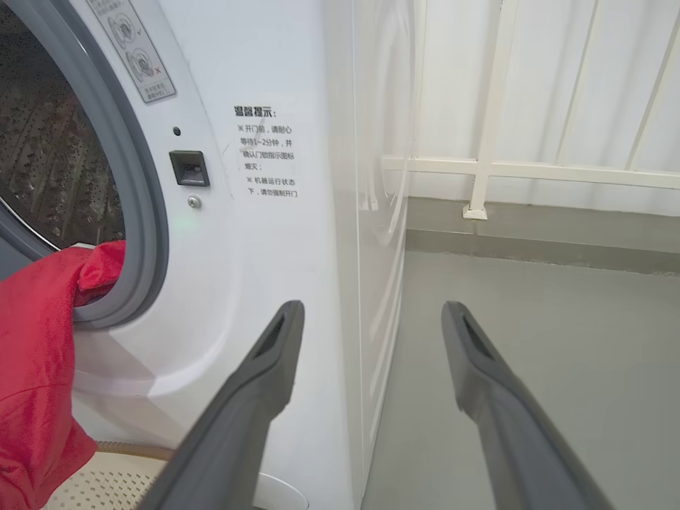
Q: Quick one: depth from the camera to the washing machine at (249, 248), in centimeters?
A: Maybe 22.7 centimeters.
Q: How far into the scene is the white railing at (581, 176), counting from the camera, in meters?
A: It's about 1.010 meters away.
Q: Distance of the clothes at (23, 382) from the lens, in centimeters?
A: The clothes at (23, 382) sits about 29.6 centimeters away.
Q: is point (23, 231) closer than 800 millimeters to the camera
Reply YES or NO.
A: YES.
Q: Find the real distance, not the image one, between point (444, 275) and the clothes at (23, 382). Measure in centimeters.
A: About 88.6 centimeters apart.
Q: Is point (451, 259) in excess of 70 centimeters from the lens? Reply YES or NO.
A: YES.
